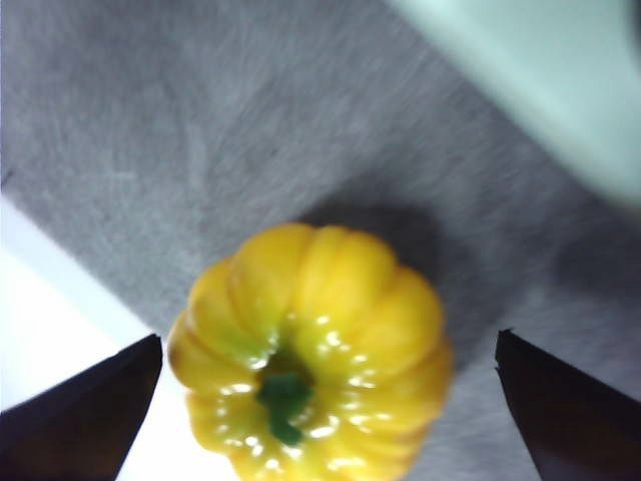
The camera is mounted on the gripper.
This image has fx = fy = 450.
Find the distance between the spot at column 610, row 181 and the camera. Round it. Answer in a sentence. -> The spot at column 610, row 181 lies at roughly 14cm from the camera.
Distance of the spot at column 54, row 351 from the lens? Round it. Answer in a sentence. -> Measured from the camera, the spot at column 54, row 351 is 19cm away.
What's the camera's distance to the spot at column 65, row 373? Round it. Answer in a sentence. -> The spot at column 65, row 373 lies at roughly 20cm from the camera.
I'm wondering how far the spot at column 610, row 181 is from the spot at column 444, row 208. Round it. Answer in a sentence. -> The spot at column 444, row 208 and the spot at column 610, row 181 are 5cm apart.
If you stretched a string from the spot at column 302, row 267 straight to the spot at column 65, row 373, how long would it be? Round it. Answer in a sentence. -> In the real scene, the spot at column 302, row 267 and the spot at column 65, row 373 are separated by 14cm, point to point.
In terms of distance from the camera, does the spot at column 302, row 267 exceed the spot at column 444, row 208? Answer yes or no. -> No
Is the spot at column 530, row 464 more distant from the camera than 7cm? Answer yes or no. -> Yes
From the camera, how far is the spot at column 27, row 206? Round it. Answer in a sentence. -> The distance between the lens and the spot at column 27, row 206 is 18cm.
